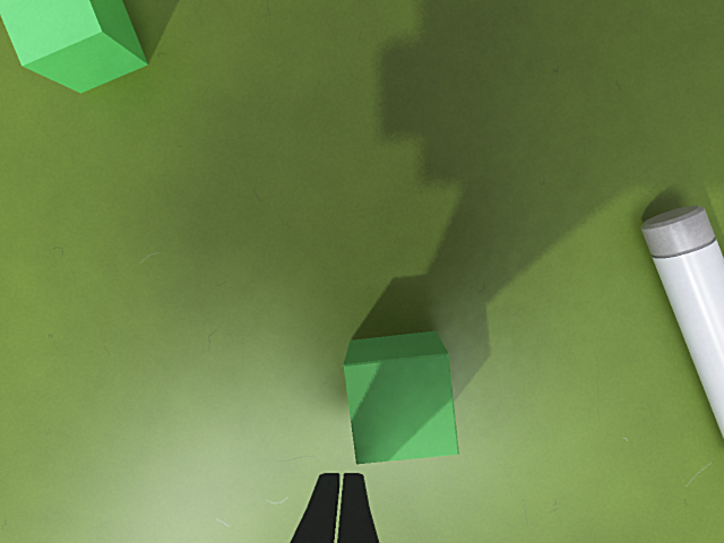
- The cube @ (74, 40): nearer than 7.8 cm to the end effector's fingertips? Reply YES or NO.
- NO
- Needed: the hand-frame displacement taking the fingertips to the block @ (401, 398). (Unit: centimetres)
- Go 1.5 cm to the right, 2.2 cm up and 0.2 cm back.
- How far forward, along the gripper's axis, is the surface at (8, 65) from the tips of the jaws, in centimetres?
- Close to 2.7 cm.
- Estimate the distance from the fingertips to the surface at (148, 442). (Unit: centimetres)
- Something like 7.0 cm.
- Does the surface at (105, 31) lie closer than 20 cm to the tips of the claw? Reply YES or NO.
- YES
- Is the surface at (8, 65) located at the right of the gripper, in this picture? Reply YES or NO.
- NO
